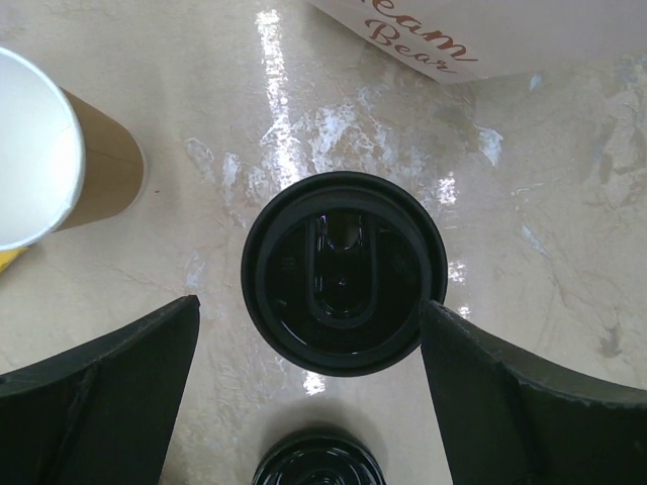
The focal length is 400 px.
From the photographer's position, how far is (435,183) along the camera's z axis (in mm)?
256

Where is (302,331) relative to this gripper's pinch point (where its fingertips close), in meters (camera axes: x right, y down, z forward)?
(-0.003, 0.012, 0.017)

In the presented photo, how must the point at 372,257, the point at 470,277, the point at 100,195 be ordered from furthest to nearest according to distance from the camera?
1. the point at 470,277
2. the point at 100,195
3. the point at 372,257

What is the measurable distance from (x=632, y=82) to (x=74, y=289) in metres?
0.39

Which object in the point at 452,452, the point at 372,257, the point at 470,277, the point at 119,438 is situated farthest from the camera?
the point at 470,277

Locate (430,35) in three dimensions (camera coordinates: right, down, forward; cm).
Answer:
(4.7, -9.8, 18.3)

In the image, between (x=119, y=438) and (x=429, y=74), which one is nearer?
(x=119, y=438)

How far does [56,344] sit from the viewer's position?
10.58 inches

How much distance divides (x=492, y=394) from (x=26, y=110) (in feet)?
0.80

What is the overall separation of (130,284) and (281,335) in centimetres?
15.1

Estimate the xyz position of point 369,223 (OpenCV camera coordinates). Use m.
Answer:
(0.016, -0.009, 0.155)

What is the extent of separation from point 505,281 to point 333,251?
0.16 metres

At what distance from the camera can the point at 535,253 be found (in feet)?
0.86

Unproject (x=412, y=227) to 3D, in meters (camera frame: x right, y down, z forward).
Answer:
(0.033, -0.007, 0.156)

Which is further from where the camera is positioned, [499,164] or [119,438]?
[499,164]

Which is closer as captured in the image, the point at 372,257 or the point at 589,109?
the point at 372,257

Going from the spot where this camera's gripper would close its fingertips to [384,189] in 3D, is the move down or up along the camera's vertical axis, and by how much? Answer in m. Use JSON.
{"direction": "up", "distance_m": 0.047}

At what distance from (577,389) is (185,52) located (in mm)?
269

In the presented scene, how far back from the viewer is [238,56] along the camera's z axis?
0.25 m

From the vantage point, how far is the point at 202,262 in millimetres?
262

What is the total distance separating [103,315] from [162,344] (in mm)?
186

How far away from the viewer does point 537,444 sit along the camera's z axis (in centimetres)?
6.8

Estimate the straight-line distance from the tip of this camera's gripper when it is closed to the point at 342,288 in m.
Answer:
0.02

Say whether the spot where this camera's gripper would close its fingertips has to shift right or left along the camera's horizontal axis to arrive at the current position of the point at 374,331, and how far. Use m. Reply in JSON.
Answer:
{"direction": "right", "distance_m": 0.027}

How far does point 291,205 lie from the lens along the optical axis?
0.526 ft

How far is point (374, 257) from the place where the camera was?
157 millimetres

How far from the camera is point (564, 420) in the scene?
0.197 ft
